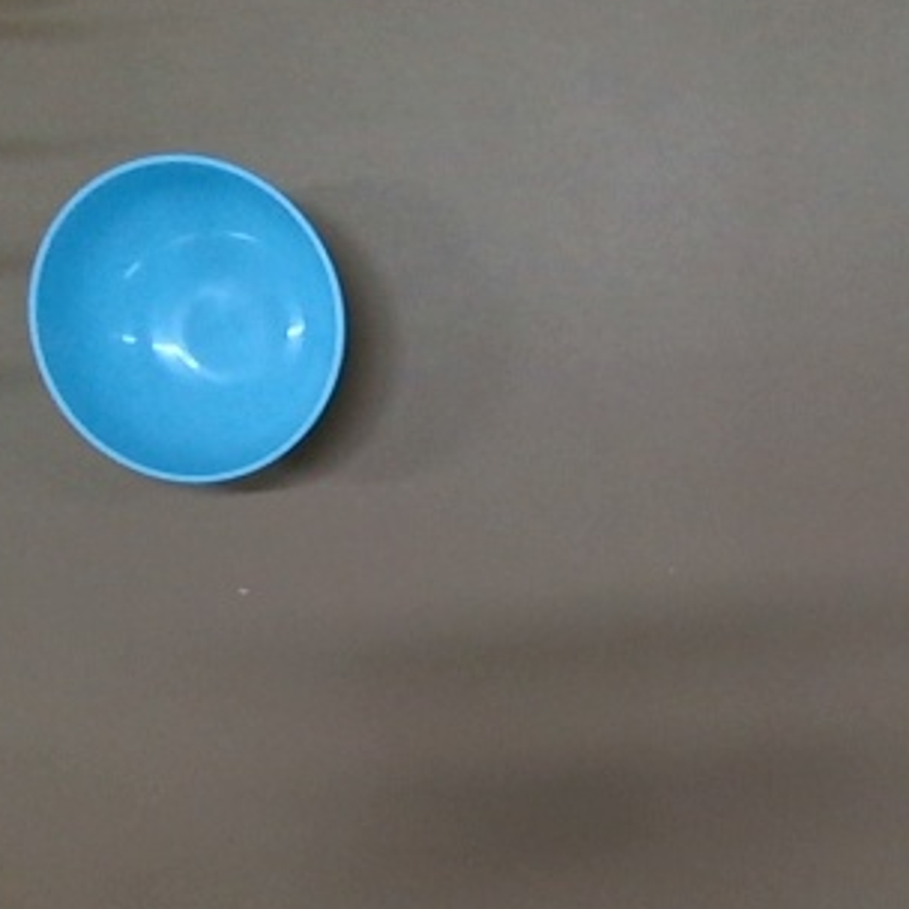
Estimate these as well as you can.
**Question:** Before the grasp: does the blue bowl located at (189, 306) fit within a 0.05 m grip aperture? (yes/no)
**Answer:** No

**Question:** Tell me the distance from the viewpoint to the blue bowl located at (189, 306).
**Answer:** 0.518 m

